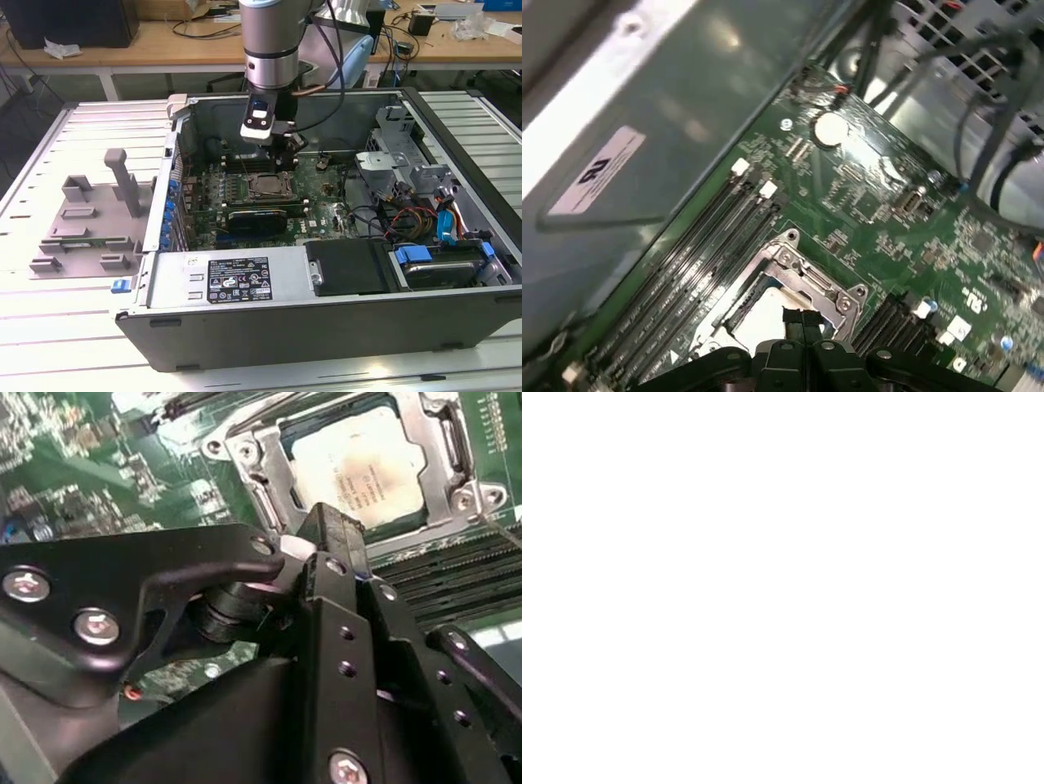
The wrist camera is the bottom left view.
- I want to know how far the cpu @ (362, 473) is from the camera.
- 0.178 m
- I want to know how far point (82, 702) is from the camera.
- 0.074 m
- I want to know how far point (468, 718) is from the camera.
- 0.087 m
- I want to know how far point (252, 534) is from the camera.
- 0.122 m
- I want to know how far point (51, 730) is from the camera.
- 0.071 m
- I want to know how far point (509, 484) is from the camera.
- 0.181 m
